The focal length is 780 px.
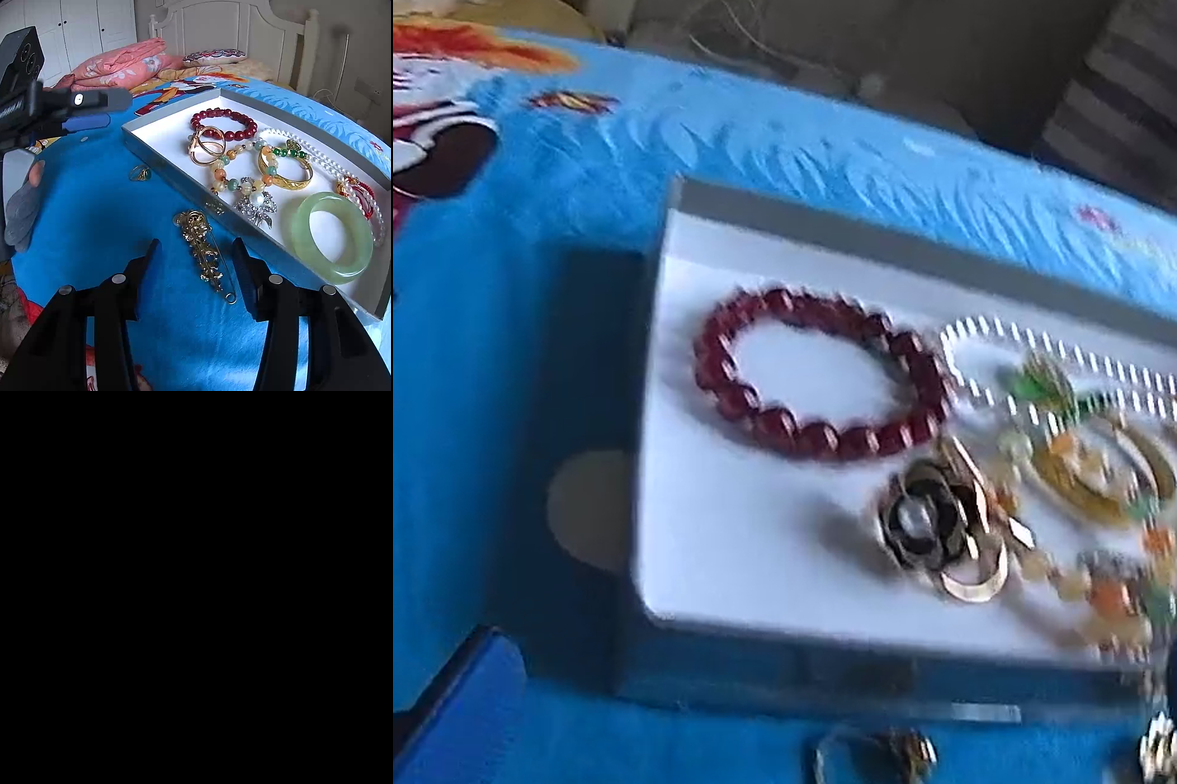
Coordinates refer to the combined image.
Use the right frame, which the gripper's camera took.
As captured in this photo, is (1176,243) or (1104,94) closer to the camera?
(1176,243)

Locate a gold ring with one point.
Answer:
[869, 766]

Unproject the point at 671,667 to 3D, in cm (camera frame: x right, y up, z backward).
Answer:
(-2.1, -4.9, -13.4)

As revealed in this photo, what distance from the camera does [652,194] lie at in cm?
30.2

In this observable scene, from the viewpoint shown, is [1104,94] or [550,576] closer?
[550,576]

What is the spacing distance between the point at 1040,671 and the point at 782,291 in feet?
0.480

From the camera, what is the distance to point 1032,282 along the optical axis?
28.9cm

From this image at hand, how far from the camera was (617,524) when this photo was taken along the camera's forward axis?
0.177 m

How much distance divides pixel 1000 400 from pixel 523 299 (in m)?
0.154

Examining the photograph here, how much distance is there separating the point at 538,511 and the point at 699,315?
0.297ft

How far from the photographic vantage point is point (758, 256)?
0.873 feet

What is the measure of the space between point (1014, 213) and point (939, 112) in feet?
2.512

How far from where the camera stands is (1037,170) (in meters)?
0.502

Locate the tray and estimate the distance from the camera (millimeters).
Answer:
[849, 678], 140 millimeters

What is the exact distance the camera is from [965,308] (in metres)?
0.289

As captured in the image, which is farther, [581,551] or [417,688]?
[581,551]

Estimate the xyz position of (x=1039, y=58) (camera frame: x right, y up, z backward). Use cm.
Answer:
(40.1, 54.2, -113.4)

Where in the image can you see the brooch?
[1174,772]

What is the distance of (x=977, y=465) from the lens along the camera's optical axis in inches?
8.90

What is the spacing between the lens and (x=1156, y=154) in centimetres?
87.1
